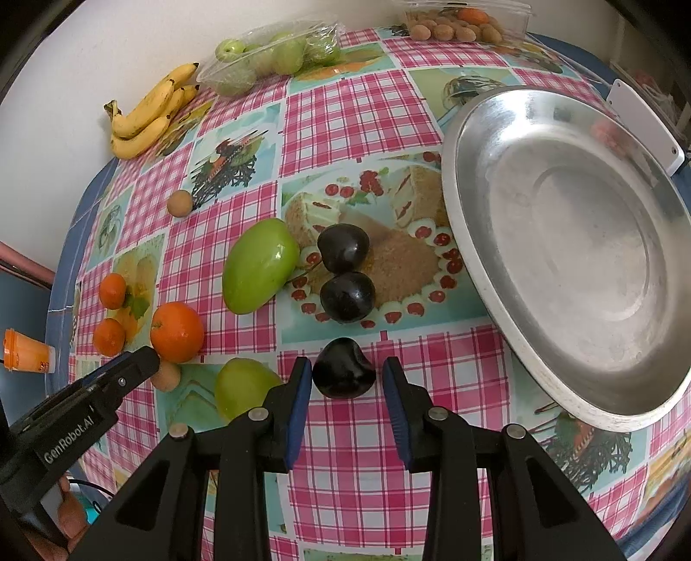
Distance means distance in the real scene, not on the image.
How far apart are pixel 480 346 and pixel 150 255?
27.8cm

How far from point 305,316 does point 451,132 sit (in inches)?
5.23

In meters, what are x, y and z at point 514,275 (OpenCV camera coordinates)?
(0.090, -0.011, 0.119)

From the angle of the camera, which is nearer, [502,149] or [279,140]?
[502,149]

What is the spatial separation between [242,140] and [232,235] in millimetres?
112

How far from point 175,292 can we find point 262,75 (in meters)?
0.27

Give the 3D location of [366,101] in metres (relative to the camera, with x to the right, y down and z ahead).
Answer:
(0.019, -0.168, 0.183)

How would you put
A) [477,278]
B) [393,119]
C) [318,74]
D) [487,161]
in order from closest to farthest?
[477,278], [487,161], [393,119], [318,74]

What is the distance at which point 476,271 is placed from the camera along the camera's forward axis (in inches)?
3.82

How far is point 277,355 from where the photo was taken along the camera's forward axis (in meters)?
0.14

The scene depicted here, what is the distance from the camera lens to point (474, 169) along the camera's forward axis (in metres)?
0.13

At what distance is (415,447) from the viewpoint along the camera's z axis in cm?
6.7

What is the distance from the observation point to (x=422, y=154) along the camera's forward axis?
0.15 metres

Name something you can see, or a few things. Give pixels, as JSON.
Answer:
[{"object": "orange-capped bottle", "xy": [26, 352]}]

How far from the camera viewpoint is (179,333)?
0.14 metres

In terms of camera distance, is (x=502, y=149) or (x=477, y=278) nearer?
(x=477, y=278)

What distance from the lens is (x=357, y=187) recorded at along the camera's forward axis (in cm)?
16.0

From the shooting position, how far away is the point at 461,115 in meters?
0.12
